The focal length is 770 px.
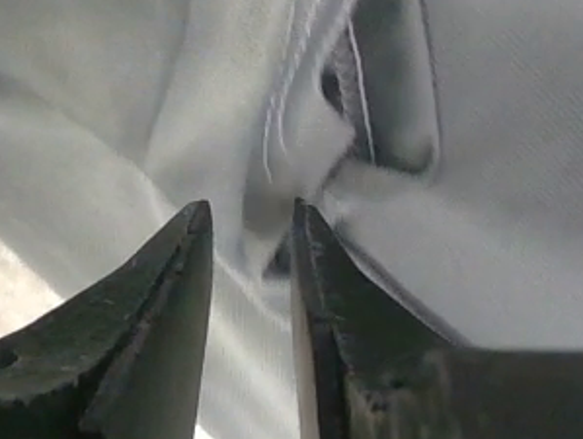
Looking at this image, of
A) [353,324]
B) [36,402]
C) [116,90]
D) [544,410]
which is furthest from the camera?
[116,90]

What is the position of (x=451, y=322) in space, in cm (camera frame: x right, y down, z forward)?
(3.9, 2.5, 19.3)

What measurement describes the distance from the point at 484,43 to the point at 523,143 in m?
0.023

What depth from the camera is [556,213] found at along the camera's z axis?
0.533 feet

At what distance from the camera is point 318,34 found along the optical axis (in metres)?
0.152

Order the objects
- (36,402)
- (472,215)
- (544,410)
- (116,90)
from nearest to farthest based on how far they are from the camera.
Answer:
(544,410)
(36,402)
(472,215)
(116,90)

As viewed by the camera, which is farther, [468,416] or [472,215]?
[472,215]

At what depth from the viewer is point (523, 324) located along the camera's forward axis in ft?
0.604

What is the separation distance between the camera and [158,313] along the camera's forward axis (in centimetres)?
10.3

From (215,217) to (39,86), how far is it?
6.1 cm

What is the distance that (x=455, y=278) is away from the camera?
18.4 centimetres

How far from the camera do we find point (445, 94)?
0.156 meters

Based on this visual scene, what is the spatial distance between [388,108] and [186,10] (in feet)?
0.167

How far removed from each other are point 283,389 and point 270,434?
0.089 feet

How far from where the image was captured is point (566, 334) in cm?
18.1

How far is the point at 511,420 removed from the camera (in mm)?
34

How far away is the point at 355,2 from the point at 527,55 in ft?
0.113

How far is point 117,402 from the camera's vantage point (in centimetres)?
8.1

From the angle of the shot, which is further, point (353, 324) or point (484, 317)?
point (484, 317)

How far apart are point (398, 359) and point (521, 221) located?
0.097m

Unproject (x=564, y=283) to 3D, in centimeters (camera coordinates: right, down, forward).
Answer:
(6.0, 1.4, 17.3)

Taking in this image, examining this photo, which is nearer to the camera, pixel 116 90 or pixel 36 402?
pixel 36 402

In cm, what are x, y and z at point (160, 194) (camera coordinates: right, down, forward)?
(-3.5, -0.7, 20.3)
